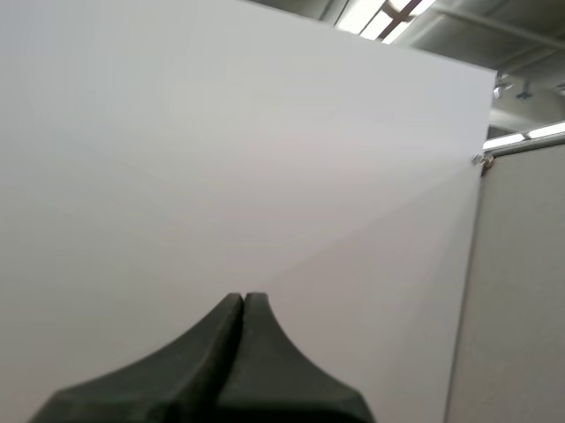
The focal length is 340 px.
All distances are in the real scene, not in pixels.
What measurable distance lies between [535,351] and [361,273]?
0.835 ft

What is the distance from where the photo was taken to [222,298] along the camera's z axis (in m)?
0.507

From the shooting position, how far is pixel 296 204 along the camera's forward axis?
526 millimetres

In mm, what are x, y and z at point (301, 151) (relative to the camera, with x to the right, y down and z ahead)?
(25, -98, 523)

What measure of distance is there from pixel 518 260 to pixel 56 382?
69.3cm

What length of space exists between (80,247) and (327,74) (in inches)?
17.19

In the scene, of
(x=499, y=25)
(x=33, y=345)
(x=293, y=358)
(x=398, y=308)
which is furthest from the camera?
(x=499, y=25)

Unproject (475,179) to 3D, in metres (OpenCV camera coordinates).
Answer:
(0.337, -0.063, 0.602)

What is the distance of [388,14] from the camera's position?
7.074 ft

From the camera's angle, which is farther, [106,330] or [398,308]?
[398,308]

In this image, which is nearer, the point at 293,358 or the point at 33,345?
the point at 293,358

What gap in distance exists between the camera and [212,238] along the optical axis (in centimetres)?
50.0

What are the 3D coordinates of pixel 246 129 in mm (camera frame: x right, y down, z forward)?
(-56, -125, 502)

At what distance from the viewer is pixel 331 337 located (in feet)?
1.783

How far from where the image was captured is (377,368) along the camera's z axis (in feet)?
1.833

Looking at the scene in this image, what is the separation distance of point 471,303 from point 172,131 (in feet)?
1.844

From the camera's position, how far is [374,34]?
239.1 centimetres

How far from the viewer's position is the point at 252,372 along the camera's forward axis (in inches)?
2.51

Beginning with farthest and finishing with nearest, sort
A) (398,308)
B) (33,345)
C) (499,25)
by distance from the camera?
1. (499,25)
2. (398,308)
3. (33,345)

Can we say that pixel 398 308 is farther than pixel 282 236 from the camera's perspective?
Yes

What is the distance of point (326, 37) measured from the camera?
20.48 inches

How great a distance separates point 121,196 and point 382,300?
432mm

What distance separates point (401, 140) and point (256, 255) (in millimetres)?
301
